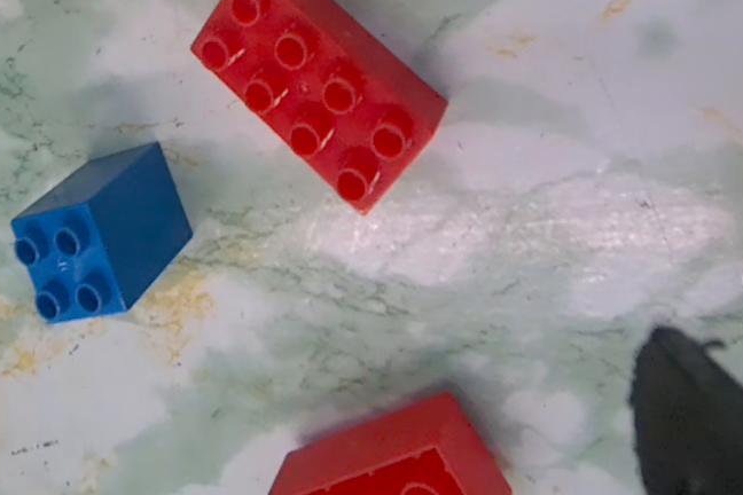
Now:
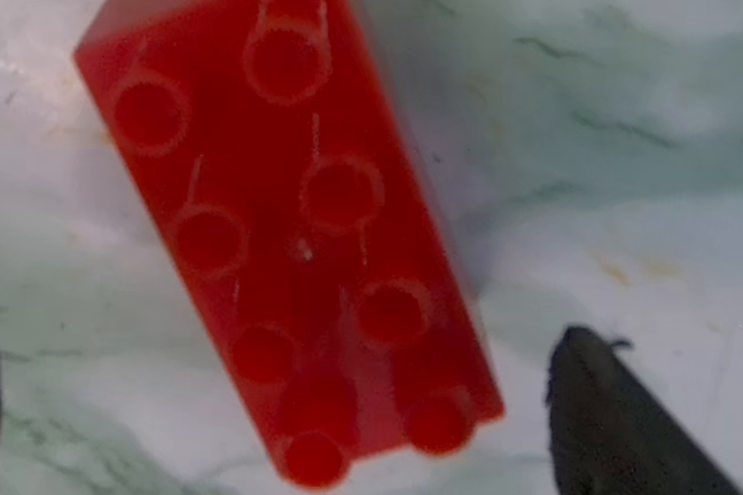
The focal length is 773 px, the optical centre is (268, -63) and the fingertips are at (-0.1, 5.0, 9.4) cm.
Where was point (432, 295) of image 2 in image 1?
[350, 81]
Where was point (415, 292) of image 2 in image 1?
[341, 82]
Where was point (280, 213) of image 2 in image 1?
[278, 73]
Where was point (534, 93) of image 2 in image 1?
out of view
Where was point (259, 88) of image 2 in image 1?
[240, 23]
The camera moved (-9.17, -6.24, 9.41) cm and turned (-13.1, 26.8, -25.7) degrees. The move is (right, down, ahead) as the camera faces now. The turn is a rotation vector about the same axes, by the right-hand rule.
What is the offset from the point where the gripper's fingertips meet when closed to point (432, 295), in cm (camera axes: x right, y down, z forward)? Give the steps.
Same point in image 1: (350, 81)
Lens distortion: small
Without the rotation = (350, 81) rotated by (13.1, -26.8, 25.7) degrees = (-48, -153)
Shift in x = -48 - 432 = -480 px
Pixels from centre = -48 - 268 = -316 px
Depth = (focal length × move right - pixels from centre × move ahead) / shift = (773 × (-9.17) - (-316) × 9.41) / (-480) = (-7088.41 - (-2973.56)) / (-480) = -4114.85 / (-480) = 8.6 cm
Right of the camera ≈ 1.8 cm
Down from the camera ≈ 3.7 cm
From the fingertips = (right, down, depth) - fingertips = (1.8, 3.7, 8.6) - (-0.1, 5.0, 9.4) = (1.9, -1.3, -0.8) cm
Is that point where the fingertips would close? maybe
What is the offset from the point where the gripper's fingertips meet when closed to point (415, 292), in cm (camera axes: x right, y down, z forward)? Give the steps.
Same point in image 1: (341, 82)
Lens distortion: small
Without the rotation = (341, 82) rotated by (13.1, -26.8, 25.7) degrees = (-58, -156)
Shift in x = -58 - 415 = -473 px
Pixels from centre = -58 - 268 = -326 px
Depth = (focal length × move right - pixels from centre × move ahead) / shift = (773 × (-9.17) - (-326) × 9.41) / (-473) = (-7088.41 - (-3067.66)) / (-473) = -4020.75 / (-473) = 8.5 cm
Right of the camera ≈ 1.6 cm
Down from the camera ≈ 3.7 cm
From the fingertips = (right, down, depth) - fingertips = (1.6, 3.7, 8.5) - (-0.1, 5.0, 9.4) = (1.7, -1.3, -0.9) cm
Is that point where the fingertips would close? maybe
